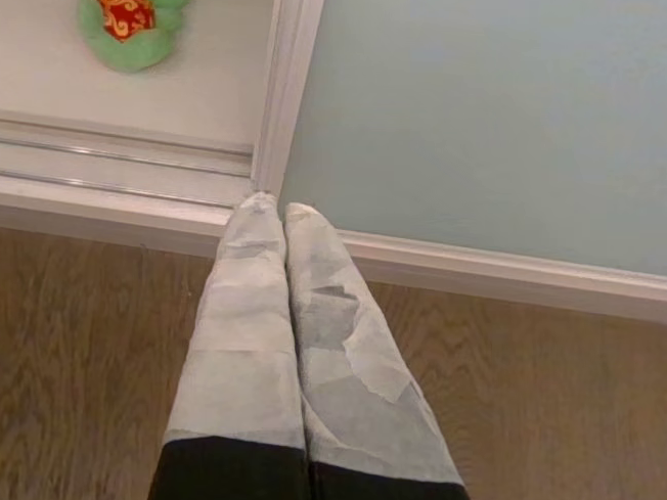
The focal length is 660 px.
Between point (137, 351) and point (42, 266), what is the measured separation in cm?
14.6

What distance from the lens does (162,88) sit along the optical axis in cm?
72.4

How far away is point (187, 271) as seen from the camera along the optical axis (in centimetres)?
72.8

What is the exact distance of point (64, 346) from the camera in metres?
0.664

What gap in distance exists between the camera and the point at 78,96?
70.1 centimetres

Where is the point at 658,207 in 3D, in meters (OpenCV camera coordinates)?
(0.275, -0.037, 0.627)

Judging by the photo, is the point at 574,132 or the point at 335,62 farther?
the point at 574,132

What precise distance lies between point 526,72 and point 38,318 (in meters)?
0.521

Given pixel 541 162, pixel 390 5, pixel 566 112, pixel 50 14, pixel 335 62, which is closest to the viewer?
pixel 390 5

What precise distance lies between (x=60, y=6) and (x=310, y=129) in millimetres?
414

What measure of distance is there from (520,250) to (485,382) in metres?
0.152

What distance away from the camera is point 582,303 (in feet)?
2.602

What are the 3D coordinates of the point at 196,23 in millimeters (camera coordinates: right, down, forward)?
(-162, -268, 769)

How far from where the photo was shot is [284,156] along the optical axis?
563 mm

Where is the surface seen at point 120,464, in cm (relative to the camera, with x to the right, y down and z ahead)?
(-21.2, 21.4, 63.0)

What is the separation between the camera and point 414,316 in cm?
76.2

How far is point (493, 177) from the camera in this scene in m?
0.591

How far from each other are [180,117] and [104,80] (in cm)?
9.8

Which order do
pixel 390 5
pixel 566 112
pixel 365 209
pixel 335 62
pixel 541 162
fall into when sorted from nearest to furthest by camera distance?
pixel 390 5
pixel 335 62
pixel 566 112
pixel 541 162
pixel 365 209

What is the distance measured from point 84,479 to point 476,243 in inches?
17.91

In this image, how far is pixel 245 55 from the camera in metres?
0.762

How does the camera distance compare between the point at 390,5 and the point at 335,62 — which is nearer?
the point at 390,5

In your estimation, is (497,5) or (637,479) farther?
(637,479)
